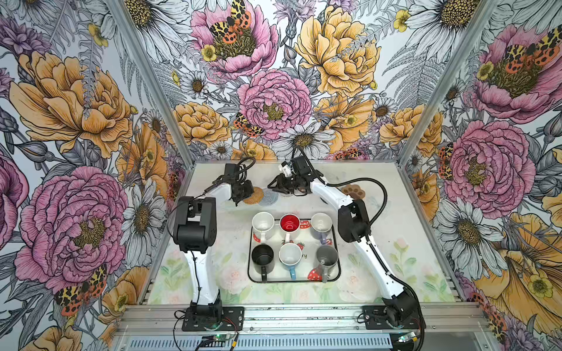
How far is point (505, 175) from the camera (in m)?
0.693
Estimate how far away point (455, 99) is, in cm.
90.1
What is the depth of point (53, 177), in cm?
54.2
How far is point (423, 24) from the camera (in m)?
0.797
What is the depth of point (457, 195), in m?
0.886
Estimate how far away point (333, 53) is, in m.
0.874
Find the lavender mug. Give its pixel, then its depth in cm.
(323, 222), 93.4 cm
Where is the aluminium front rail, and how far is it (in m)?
(131, 320), 0.767 m
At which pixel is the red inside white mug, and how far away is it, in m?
(289, 223), 0.965 m
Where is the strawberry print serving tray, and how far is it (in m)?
(303, 258), 0.892 m
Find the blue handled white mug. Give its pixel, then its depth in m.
(290, 254), 0.859 m
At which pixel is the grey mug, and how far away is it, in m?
(326, 257), 0.860 m
